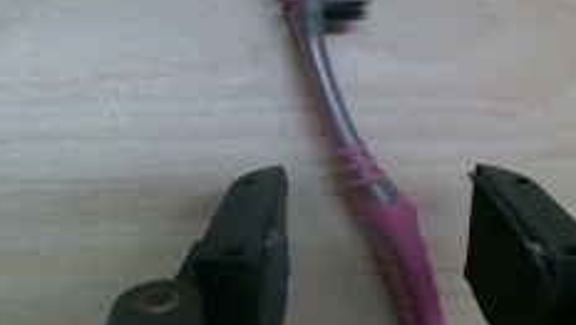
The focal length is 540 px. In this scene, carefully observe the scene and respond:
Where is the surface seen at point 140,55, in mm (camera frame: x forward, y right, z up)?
(114, -30, 22)

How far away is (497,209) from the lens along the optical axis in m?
0.083

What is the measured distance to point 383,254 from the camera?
11.6 centimetres

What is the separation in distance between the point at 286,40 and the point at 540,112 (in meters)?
0.067

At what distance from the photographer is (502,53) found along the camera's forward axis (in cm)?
13.1

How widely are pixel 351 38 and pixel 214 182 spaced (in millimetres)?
45

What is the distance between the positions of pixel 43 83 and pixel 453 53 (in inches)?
3.57

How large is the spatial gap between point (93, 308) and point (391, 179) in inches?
2.74

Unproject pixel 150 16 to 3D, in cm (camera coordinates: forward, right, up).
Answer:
(11.4, -2.8, 3.0)

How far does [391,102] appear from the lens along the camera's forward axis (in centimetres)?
12.5

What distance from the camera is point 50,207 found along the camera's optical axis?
10.9 cm

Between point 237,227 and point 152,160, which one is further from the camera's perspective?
point 152,160

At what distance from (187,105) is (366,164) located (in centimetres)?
4.0

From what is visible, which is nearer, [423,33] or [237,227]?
[237,227]

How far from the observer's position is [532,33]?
0.133m

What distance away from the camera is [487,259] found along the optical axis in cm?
8.8

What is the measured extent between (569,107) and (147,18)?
0.346ft

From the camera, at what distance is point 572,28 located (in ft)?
0.445

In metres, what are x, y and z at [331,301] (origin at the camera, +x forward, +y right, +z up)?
(0.120, 0.010, -0.031)

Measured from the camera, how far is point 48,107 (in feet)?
0.361
